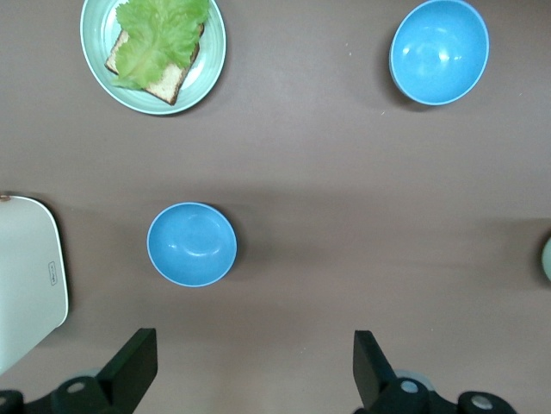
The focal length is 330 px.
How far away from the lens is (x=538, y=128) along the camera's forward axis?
520 mm

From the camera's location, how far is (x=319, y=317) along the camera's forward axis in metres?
0.589

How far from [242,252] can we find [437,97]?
1.252 ft

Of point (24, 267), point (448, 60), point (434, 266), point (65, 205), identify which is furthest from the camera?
point (434, 266)

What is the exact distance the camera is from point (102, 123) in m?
0.503

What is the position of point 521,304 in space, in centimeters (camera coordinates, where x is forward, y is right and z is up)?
(59.2, 43.5, -16.7)

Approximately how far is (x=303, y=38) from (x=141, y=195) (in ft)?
1.128

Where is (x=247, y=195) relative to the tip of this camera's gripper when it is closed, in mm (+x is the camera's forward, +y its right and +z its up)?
(371, -39, 87)

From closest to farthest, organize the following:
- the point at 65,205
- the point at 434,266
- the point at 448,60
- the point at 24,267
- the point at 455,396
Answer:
the point at 24,267 < the point at 448,60 < the point at 65,205 < the point at 434,266 < the point at 455,396

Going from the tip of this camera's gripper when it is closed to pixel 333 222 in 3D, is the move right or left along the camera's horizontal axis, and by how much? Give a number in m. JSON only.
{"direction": "right", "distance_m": 0.101}

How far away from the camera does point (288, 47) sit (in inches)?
19.10

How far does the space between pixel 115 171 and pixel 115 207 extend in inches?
2.30

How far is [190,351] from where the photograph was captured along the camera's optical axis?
60.0cm

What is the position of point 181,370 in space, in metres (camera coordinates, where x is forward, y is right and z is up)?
(0.609, -0.178, -0.293)

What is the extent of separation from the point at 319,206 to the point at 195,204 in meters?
0.195

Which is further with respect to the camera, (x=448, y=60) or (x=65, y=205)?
(x=65, y=205)

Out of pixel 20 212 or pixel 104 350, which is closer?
pixel 20 212

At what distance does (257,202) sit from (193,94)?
18.9cm

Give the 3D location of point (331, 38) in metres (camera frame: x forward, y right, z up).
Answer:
(0.484, 0.077, 0.251)

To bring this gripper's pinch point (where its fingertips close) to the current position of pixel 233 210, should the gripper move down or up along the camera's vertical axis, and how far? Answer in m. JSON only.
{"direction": "up", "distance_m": 0.063}

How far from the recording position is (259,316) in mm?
586

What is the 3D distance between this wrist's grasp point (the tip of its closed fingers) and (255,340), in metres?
0.466

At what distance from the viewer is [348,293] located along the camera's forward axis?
57.9 centimetres

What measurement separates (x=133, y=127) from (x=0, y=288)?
10.67 inches

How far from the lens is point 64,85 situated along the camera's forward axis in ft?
1.606

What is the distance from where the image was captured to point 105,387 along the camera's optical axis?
0.110m
